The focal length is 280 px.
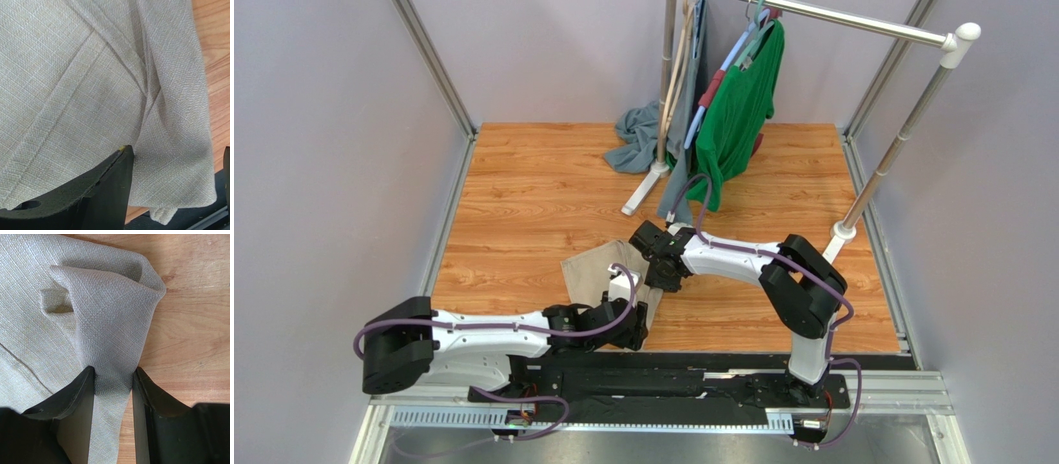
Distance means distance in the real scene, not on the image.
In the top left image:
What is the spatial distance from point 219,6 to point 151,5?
47 millimetres

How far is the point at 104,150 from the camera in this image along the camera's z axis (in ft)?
0.58

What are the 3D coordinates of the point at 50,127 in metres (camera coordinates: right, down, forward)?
(-0.036, 0.007, 0.173)

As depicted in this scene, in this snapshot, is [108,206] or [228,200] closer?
[108,206]

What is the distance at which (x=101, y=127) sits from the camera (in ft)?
0.57

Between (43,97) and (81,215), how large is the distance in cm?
10.6

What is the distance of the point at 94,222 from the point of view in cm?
8.6

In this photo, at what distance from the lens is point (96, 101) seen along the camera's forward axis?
0.566 feet

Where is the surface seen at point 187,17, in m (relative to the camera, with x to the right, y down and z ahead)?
(0.041, -0.056, 0.155)

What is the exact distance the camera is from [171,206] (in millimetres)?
169

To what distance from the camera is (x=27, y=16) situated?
166 mm

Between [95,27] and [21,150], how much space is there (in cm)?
8.2

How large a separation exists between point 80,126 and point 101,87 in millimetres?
26

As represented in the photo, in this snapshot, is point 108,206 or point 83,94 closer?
point 108,206

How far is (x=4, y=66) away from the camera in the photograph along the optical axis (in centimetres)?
16.8

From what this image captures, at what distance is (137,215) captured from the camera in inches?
7.21

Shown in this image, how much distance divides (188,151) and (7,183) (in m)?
0.11

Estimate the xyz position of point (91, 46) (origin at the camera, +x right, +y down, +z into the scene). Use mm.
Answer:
(-13, -40, 168)

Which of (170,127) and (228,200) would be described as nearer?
(228,200)

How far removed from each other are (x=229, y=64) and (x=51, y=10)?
111mm

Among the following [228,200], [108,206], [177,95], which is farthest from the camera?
[177,95]

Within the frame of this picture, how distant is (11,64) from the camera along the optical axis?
16.8 centimetres

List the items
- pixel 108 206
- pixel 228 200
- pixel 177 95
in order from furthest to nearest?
pixel 177 95 → pixel 228 200 → pixel 108 206
